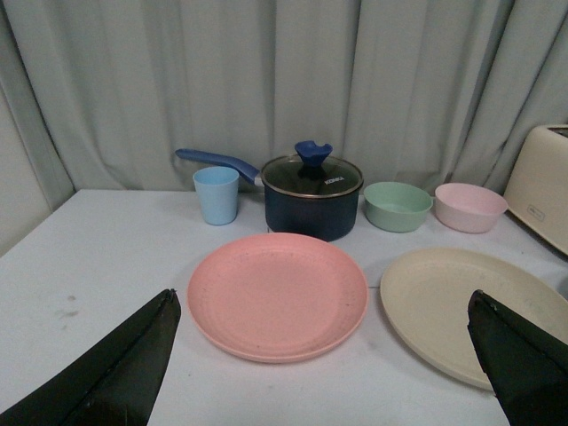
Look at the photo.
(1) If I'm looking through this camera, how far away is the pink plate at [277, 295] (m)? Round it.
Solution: 0.47 m
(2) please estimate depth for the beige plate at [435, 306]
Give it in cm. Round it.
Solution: 44 cm
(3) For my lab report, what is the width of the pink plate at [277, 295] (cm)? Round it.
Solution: 22 cm
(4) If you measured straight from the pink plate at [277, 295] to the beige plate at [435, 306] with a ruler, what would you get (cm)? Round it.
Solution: 20 cm
